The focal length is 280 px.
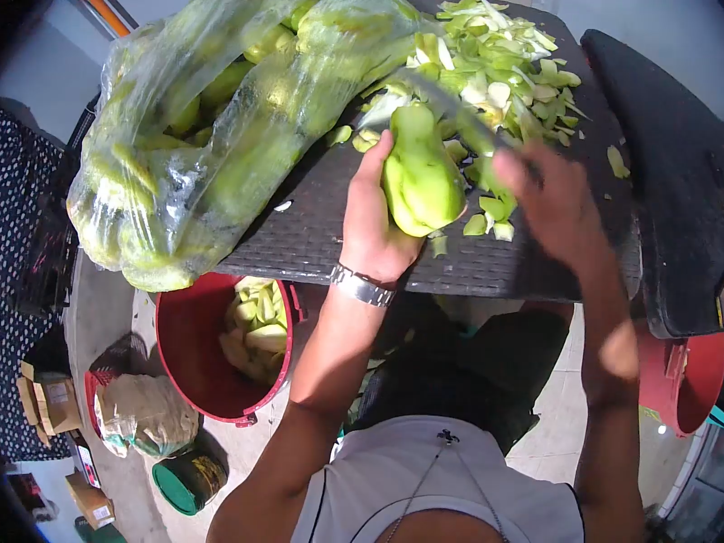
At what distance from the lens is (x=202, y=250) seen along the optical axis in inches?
11.62

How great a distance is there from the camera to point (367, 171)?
0.241m

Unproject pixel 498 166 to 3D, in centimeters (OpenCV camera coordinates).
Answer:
(10.7, -8.4, 19.1)

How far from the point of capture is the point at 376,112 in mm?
374

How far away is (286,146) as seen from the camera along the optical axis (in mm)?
305

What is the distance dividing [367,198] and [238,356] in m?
0.796

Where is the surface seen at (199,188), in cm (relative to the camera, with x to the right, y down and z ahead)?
(-16.5, -8.2, 23.8)

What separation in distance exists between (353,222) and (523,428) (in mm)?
518

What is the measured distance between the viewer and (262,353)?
82.4cm

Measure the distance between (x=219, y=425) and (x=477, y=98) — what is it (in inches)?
56.07

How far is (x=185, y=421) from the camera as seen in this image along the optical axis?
90.3 cm

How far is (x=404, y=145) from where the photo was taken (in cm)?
24.3

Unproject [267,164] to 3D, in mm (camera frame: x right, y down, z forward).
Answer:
(-115, -127, 304)

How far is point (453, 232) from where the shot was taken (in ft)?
1.104

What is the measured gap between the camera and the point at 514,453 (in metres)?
0.799

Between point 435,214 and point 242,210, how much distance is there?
0.738 feet

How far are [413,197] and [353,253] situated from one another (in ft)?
0.239
